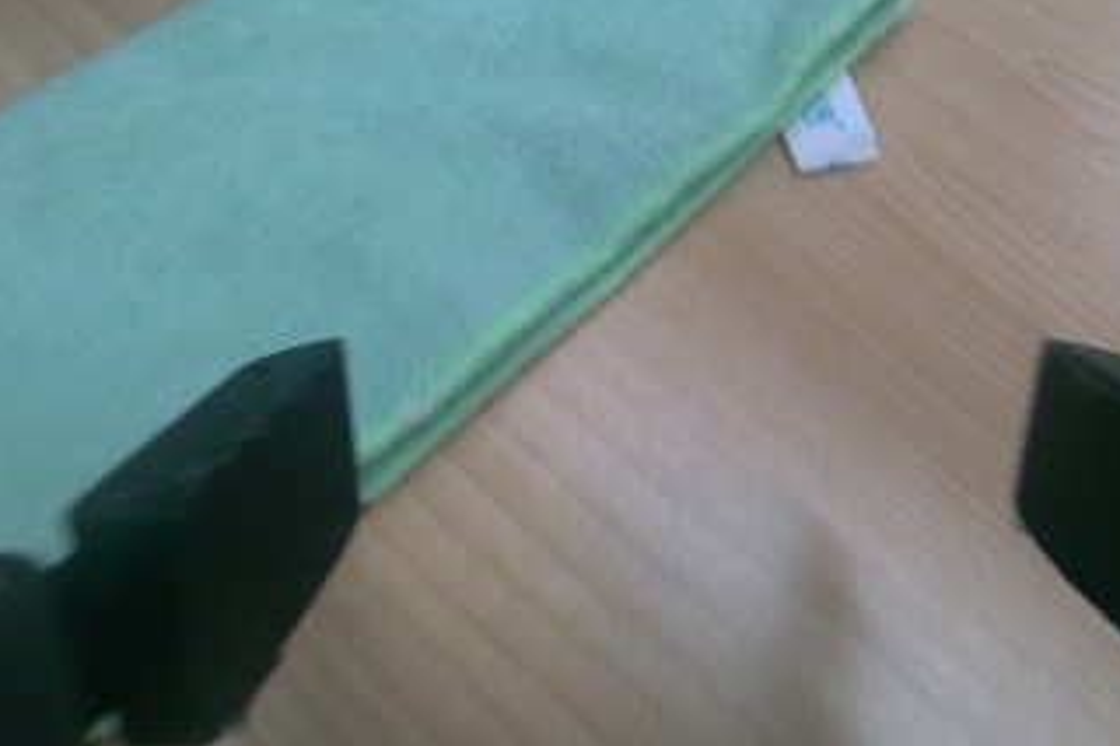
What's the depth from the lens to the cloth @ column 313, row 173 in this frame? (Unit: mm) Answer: 170 millimetres from the camera.
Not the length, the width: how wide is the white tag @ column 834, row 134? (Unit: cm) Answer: It measures about 2.1 centimetres.
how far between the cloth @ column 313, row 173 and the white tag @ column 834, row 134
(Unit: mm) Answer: It comes to 120 millimetres.
